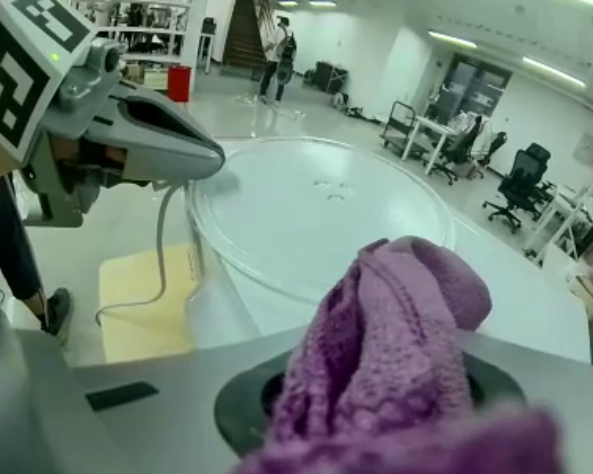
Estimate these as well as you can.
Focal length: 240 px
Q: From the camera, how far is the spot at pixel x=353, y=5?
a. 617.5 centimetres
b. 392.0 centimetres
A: b. 392.0 centimetres
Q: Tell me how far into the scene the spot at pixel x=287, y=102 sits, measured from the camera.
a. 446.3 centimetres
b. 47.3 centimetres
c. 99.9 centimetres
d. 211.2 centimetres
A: a. 446.3 centimetres
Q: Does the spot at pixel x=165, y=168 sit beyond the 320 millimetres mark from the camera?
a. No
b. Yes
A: a. No
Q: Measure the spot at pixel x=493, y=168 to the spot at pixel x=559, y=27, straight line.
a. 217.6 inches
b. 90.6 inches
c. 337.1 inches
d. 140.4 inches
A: d. 140.4 inches
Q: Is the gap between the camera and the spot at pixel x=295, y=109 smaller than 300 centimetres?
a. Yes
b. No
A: b. No
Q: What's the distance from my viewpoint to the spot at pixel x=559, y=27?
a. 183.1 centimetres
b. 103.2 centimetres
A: b. 103.2 centimetres
